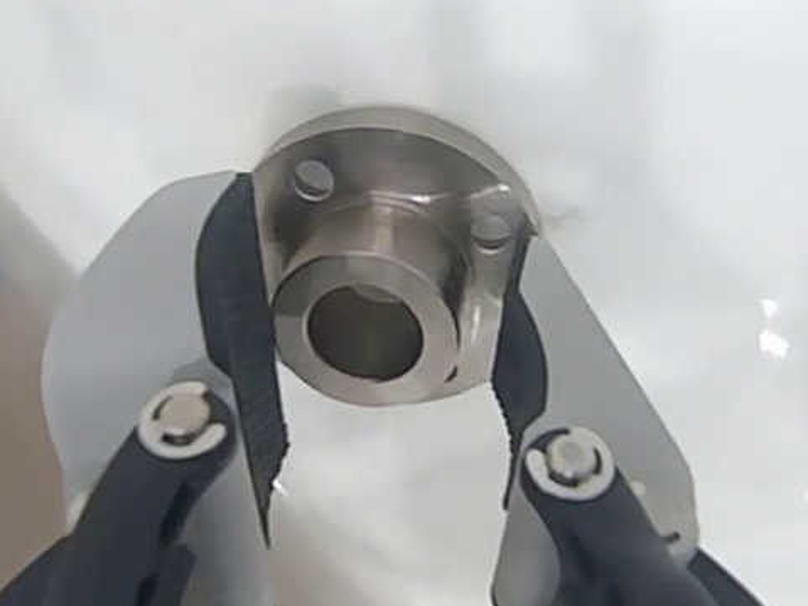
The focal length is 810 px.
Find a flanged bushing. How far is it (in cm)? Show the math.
Location: (404, 161)
Edges: (380, 107), (422, 401)
Span in the image = sqrt((422 - 380)^2 + (401 - 107)^2) = 297 px
Physical span ≈ 4.9 cm
Distance = focal length * physical span / span in the image = 810 * 4.9 / 297 = 13.4 cm
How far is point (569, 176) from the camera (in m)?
0.132
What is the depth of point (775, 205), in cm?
12.9
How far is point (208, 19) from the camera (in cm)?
12.9
